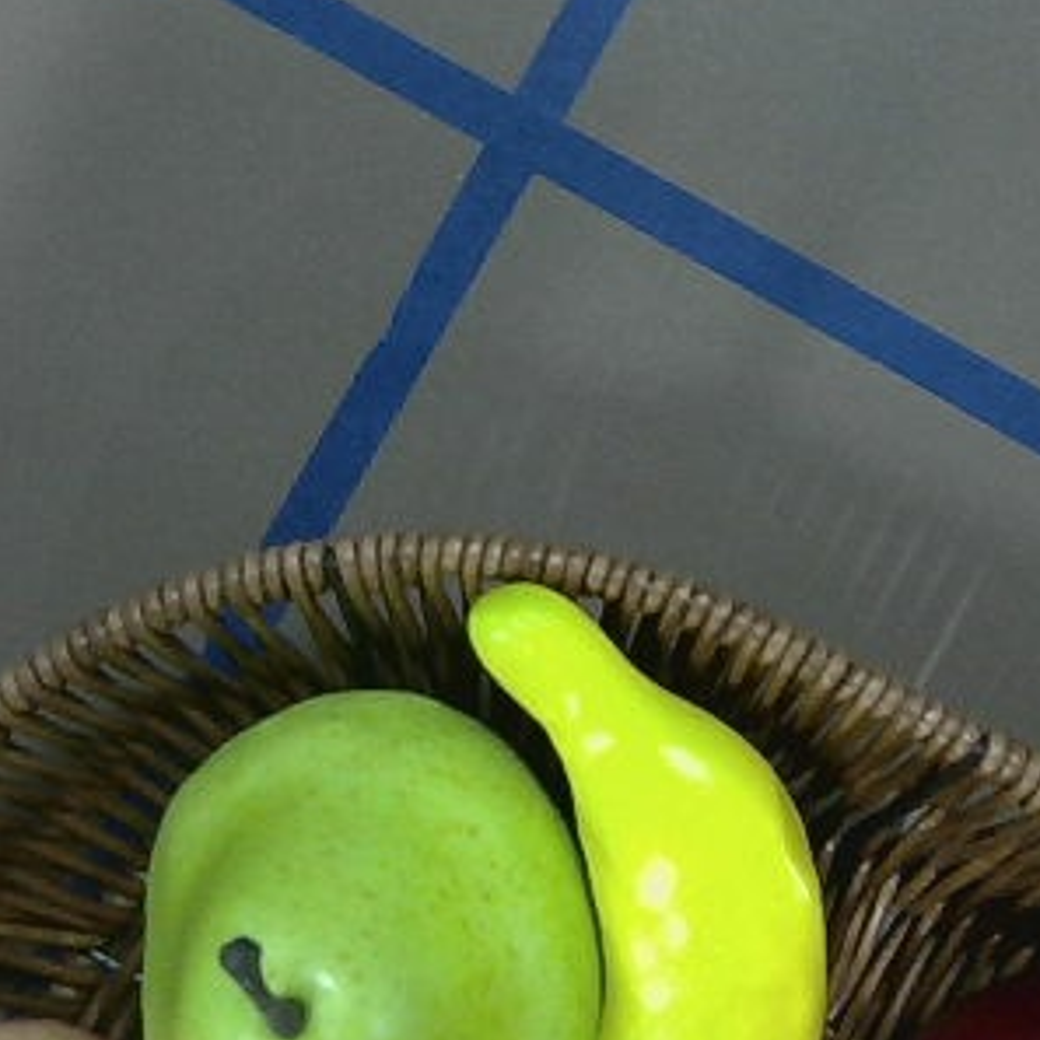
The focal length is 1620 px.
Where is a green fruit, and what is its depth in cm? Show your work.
Pixel: (372, 964)
Edges: (145, 950), (597, 950)
Size in pixels = 597 − 145 = 452 px
Real size ≈ 6.3 cm
Depth = focal length × real size / size in pixels = 1620 × 6.3 / 452 = 22.6 cm
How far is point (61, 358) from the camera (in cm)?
29.0
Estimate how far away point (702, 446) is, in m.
0.287
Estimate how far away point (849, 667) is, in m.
0.244
